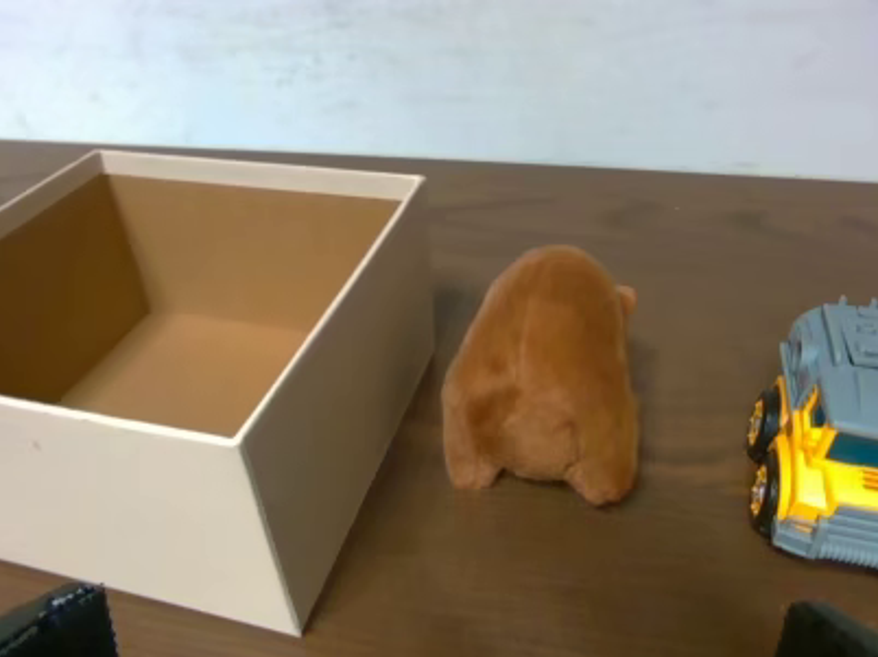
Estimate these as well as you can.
- 0.17 metres wide hole, the brown plush toy pass or not
- Yes.
- Estimate depth: the brown plush toy. Answer in a sentence.
- I'd say 0.28 metres.
- How far does the brown plush toy @ (536,393) sit from the yellow-grey toy truck @ (846,428)? Tell me briefly.
- Close to 0.11 metres.
